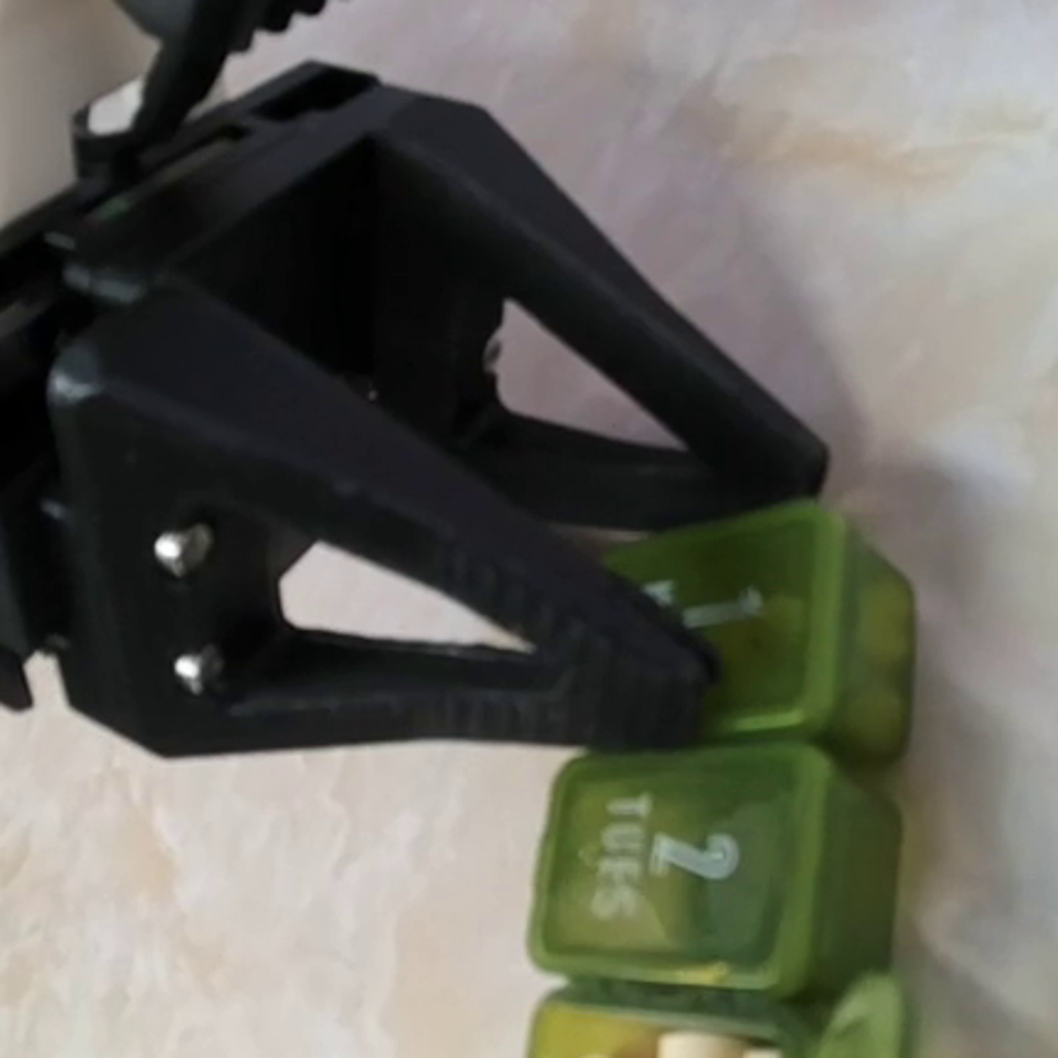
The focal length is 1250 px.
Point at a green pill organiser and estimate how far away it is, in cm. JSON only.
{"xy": [717, 879], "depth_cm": 13.3}
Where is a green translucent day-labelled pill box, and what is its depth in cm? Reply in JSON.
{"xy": [810, 616], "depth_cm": 13.8}
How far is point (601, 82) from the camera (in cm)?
25.7
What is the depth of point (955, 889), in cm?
13.8
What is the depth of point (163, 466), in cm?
13.5
